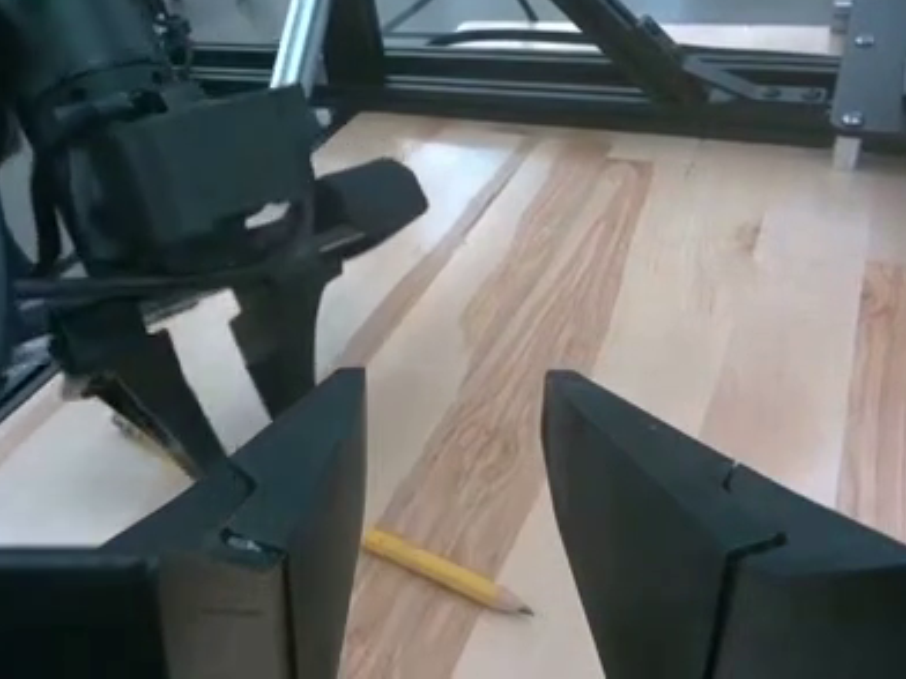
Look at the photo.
Right now, the pencil at pixel (387,543) is 157 mm from the gripper tips.
